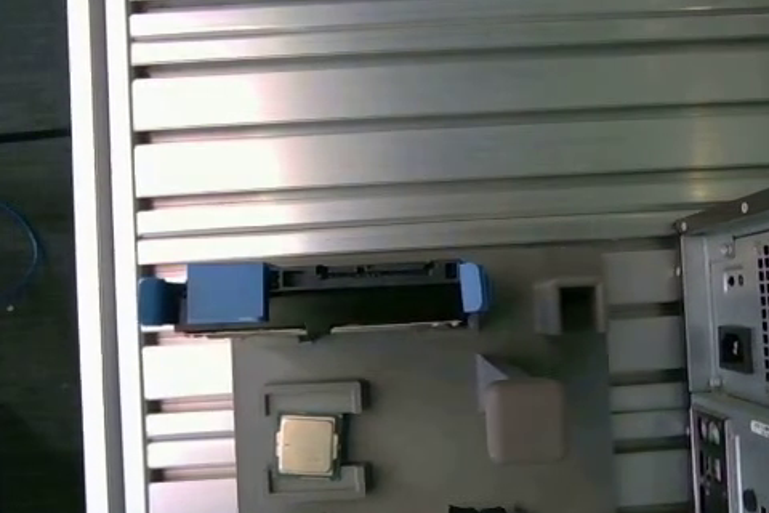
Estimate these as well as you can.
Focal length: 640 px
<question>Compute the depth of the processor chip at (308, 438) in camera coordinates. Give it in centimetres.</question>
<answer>35.0 cm</answer>
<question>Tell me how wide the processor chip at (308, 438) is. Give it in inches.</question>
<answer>1.3 in</answer>
